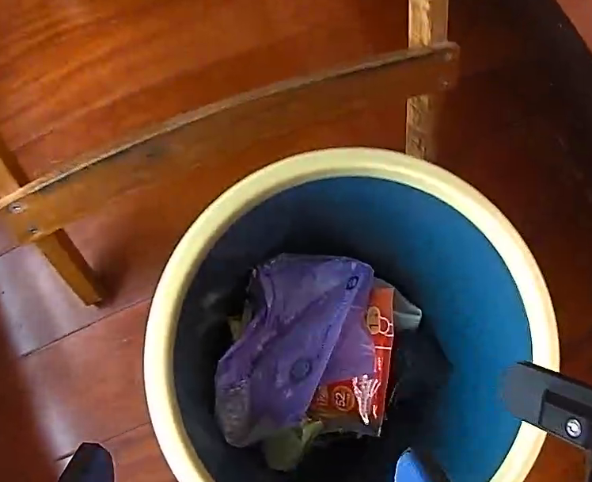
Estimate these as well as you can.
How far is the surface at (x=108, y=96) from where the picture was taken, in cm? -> 52.8 centimetres
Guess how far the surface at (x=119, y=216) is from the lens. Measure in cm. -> 50.4 centimetres
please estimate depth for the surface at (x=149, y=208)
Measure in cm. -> 50.9 centimetres
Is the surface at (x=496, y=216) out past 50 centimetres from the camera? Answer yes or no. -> no
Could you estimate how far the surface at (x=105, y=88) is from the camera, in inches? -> 20.9 inches
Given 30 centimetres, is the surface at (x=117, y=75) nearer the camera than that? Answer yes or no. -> no
